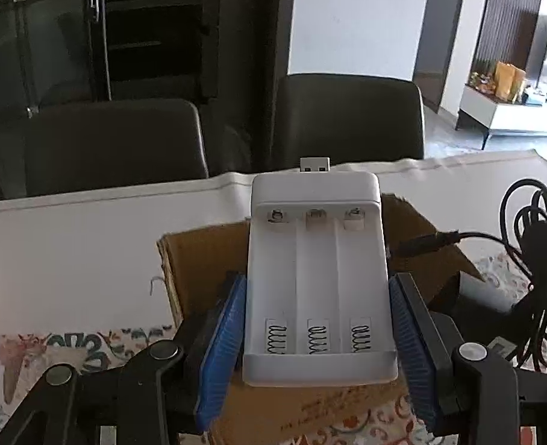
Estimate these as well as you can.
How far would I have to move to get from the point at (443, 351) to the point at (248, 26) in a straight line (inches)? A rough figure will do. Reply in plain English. The distance separating the point at (443, 351) and the point at (248, 26) is roughly 63 inches.
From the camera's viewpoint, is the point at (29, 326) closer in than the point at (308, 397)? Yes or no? no
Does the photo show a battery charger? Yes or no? yes
